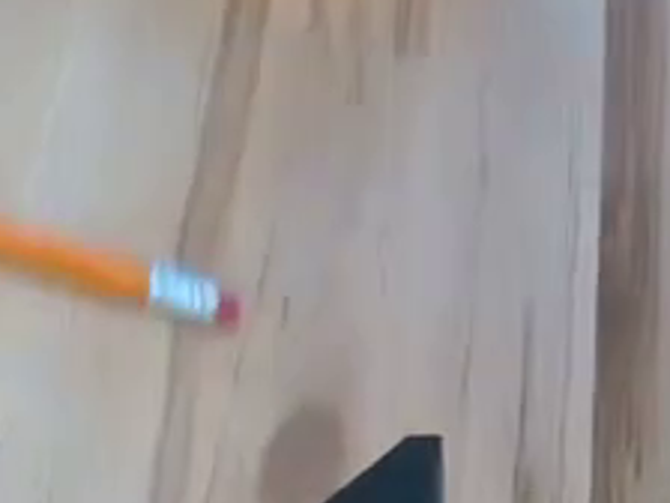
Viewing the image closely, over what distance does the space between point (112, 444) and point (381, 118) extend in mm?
98

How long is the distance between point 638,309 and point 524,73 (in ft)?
0.224

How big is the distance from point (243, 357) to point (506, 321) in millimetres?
61

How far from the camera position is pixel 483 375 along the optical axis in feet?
0.719

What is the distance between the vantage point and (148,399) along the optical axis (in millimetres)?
208

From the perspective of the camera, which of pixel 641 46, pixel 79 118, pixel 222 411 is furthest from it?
pixel 641 46

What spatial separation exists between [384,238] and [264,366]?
4.1 centimetres

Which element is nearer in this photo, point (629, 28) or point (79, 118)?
point (79, 118)

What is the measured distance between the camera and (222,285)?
8.64 inches

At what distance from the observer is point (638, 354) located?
22.6 cm

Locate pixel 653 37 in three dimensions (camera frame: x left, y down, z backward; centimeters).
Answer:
(-8.8, -5.9, -26.0)

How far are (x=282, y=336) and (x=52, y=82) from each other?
0.254ft

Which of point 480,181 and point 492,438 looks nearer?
point 492,438

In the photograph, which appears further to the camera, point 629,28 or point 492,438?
point 629,28

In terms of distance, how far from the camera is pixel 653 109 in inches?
9.91

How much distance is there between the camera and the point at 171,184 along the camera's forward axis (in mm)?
226

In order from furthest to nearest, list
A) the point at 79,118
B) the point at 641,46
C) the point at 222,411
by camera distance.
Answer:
1. the point at 641,46
2. the point at 79,118
3. the point at 222,411

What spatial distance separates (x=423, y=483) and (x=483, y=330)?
0.449 ft

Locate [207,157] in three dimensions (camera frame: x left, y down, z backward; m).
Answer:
(0.028, -0.021, -0.230)

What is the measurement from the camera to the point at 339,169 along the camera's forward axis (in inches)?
9.19

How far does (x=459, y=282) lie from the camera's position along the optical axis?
0.744ft

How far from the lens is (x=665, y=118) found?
0.824ft

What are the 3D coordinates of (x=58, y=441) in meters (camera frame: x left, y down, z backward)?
(0.054, 0.038, -0.203)
